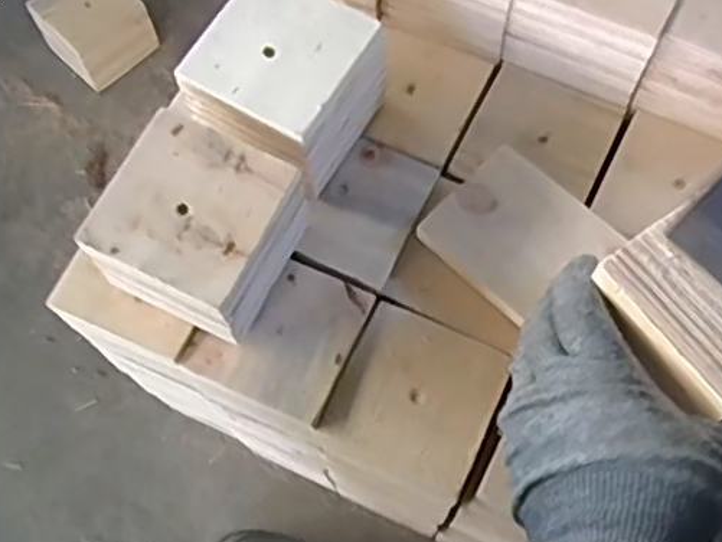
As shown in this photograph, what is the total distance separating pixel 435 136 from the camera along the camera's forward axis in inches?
21.98

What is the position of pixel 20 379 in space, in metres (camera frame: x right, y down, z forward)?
(-0.330, 0.106, 0.815)

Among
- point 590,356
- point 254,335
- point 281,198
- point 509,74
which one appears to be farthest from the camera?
point 509,74

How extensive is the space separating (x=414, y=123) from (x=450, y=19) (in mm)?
75

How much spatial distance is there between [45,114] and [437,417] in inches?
26.34

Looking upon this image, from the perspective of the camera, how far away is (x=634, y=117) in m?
0.557

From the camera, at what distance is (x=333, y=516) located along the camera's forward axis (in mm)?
763

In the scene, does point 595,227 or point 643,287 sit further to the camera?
point 595,227

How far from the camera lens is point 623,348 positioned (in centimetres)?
39.9

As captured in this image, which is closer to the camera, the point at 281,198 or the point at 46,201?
the point at 281,198

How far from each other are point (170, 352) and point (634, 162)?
0.320 m

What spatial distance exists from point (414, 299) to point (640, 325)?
15.5 centimetres

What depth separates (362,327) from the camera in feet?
1.675

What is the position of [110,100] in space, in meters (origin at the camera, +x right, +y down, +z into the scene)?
(-0.285, -0.195, 0.948)

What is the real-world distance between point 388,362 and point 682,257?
18.3cm

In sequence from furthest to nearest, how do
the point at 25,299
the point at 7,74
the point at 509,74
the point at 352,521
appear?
the point at 7,74 > the point at 25,299 > the point at 352,521 > the point at 509,74

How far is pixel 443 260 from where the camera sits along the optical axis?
524 mm

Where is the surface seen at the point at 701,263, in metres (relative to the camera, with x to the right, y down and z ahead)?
(0.164, -0.004, 0.400)

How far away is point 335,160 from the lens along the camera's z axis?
20.84 inches

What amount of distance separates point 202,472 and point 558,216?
45.2 centimetres

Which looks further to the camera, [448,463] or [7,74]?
[7,74]

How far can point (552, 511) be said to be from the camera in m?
0.378

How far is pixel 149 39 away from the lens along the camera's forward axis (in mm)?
940
